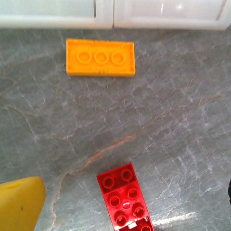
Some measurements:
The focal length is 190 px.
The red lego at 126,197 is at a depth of 157 millimetres.
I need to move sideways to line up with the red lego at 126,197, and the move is 7 millimetres to the left.
